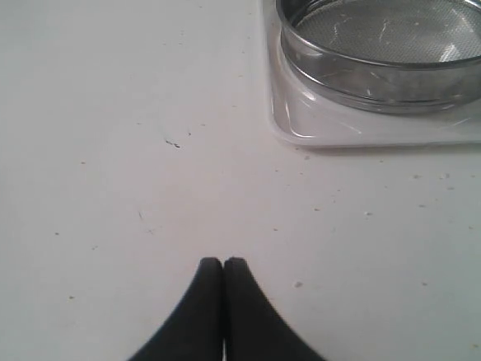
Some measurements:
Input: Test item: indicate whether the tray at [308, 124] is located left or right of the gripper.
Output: The tray at [308, 124]? right.
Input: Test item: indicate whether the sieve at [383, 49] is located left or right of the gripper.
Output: The sieve at [383, 49]? right.
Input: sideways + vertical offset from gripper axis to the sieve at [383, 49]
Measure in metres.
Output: Move the gripper 0.152 m right and 0.051 m up.
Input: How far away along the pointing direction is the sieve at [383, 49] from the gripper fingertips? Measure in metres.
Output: That'd be 0.296 m.
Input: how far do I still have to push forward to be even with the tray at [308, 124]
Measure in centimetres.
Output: 21.3 cm or so.
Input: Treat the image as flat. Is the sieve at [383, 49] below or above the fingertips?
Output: The sieve at [383, 49] appears above the fingertips in the image.
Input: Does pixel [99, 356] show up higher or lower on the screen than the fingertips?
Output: In the photo, pixel [99, 356] appears lower than the fingertips.
